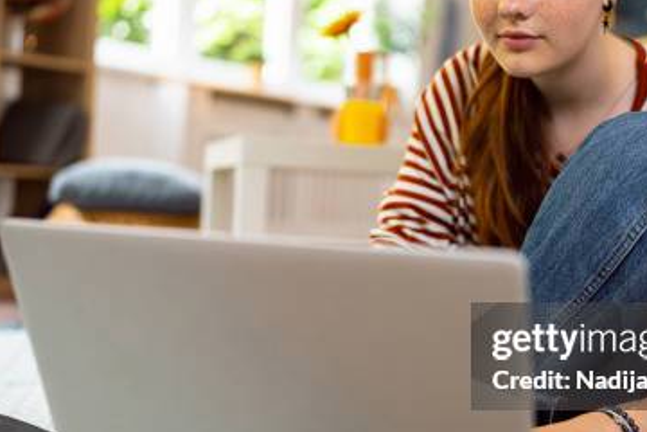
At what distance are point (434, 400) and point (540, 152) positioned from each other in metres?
0.54

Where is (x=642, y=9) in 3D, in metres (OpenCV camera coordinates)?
(1.48, -0.95, 4.62)

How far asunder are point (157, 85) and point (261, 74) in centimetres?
50

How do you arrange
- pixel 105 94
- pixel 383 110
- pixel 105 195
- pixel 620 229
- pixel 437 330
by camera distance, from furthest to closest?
pixel 105 94
pixel 105 195
pixel 383 110
pixel 620 229
pixel 437 330

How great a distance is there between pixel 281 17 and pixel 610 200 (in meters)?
3.61

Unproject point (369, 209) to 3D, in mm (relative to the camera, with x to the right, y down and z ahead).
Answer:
(125, -17, 2750)

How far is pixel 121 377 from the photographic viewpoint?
62 cm

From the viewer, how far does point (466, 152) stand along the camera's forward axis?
1.05 metres

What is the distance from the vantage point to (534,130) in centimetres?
102

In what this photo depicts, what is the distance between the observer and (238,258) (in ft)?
1.78

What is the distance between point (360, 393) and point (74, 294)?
18 centimetres

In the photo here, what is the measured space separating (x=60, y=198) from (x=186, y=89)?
109cm

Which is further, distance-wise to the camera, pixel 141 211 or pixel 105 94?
pixel 105 94

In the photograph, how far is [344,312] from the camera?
0.53 m

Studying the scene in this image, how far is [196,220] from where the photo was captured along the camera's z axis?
2.83m

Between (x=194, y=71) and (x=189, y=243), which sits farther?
(x=194, y=71)

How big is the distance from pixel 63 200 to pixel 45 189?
45 cm

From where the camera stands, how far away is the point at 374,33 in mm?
3781

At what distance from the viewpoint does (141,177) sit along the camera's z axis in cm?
273

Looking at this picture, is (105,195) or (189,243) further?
(105,195)

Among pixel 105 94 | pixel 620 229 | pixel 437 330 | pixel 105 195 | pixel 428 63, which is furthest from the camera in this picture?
pixel 428 63

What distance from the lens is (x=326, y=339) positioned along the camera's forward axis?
0.54m

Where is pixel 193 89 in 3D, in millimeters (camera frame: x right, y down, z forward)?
(-478, -465, 3741)
